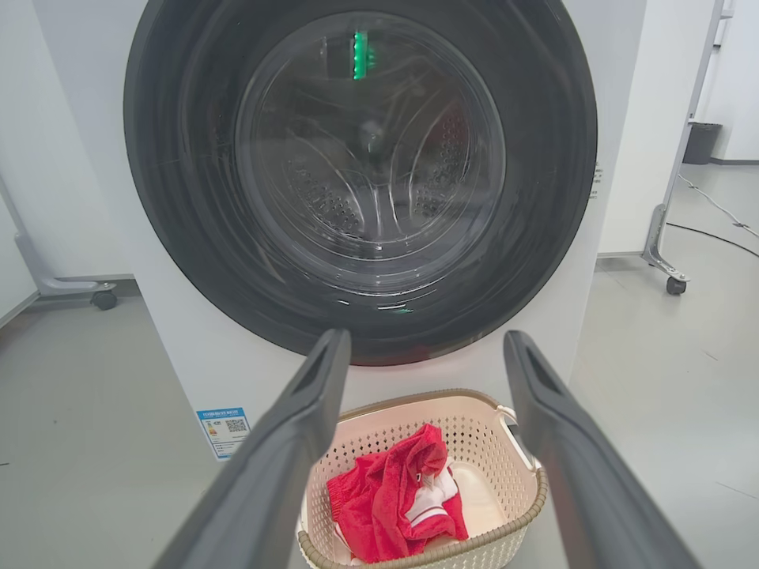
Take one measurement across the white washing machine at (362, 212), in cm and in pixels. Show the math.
True size ≈ 58.3 cm
Edge pixels: (111, 212), (601, 212)
Apparent size = 601 - 111 = 490 px
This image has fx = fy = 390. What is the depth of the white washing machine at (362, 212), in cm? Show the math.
Distance = focal length · true size / apparent size = 390 · 58.3 / 490 = 46.4 cm
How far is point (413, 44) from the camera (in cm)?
40.1
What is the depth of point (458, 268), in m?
0.506
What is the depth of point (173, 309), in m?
0.490
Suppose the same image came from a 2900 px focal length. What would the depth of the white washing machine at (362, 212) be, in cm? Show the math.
Distance = focal length · true size / apparent size = 2900 · 58.3 / 490 = 345.0 cm
